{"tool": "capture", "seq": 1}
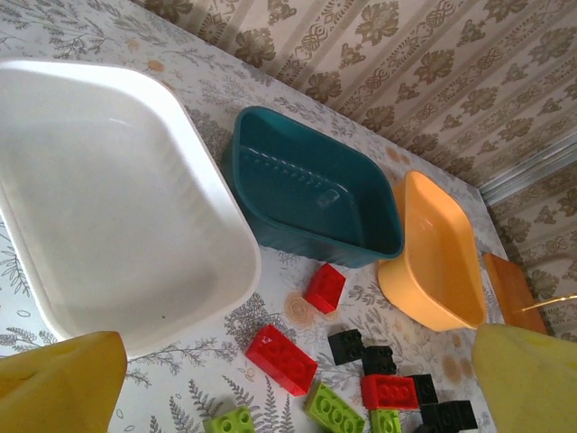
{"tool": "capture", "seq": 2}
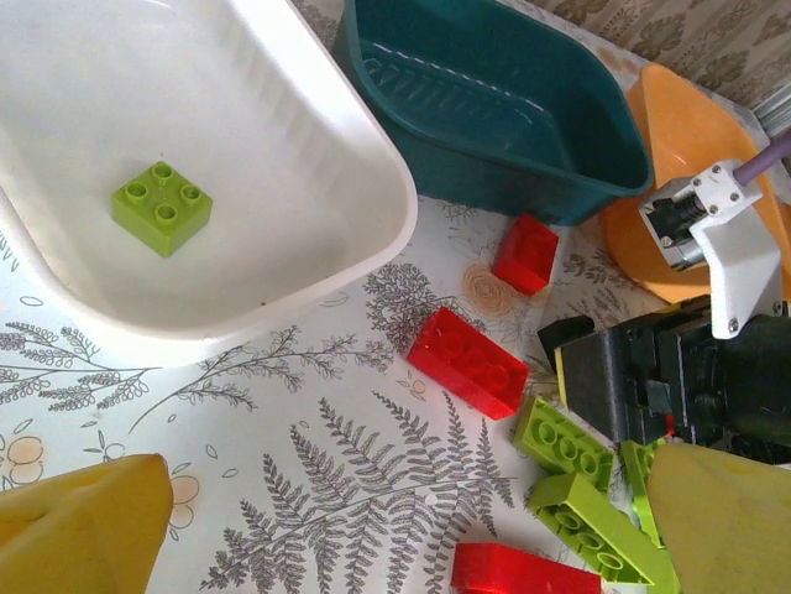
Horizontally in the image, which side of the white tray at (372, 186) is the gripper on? Right
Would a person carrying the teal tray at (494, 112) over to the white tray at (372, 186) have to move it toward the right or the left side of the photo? Left
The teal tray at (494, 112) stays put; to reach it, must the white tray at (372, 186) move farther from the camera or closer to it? Farther
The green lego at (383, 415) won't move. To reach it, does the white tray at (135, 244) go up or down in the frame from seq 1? Down
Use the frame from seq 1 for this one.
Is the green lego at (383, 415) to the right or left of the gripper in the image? Right
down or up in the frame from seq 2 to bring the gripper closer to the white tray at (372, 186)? Up
